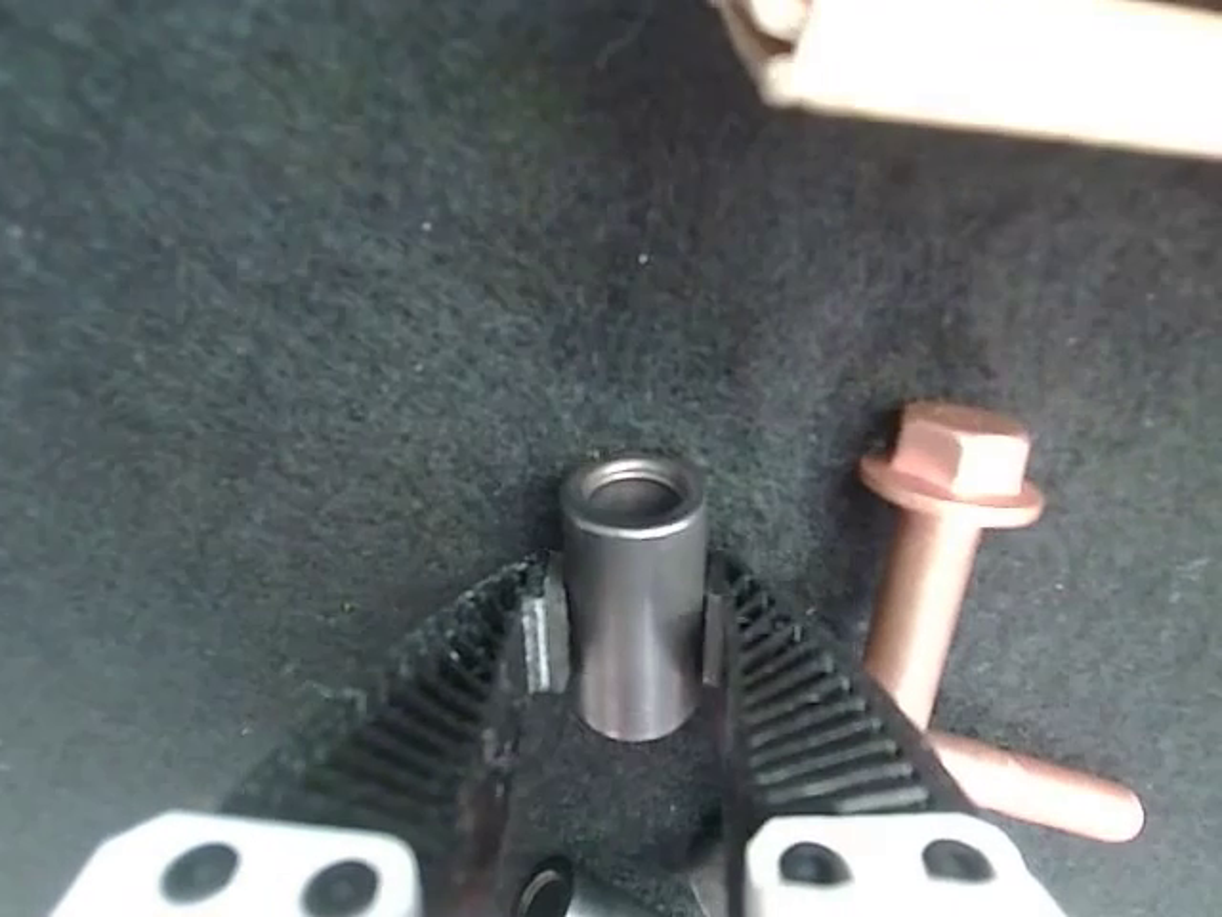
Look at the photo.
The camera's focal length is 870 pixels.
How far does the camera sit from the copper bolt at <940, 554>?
0.108 m
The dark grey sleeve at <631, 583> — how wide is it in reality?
0.017 m
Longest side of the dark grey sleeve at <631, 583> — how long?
0.040 m
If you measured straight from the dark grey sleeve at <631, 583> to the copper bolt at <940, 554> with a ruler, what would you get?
0.039 m
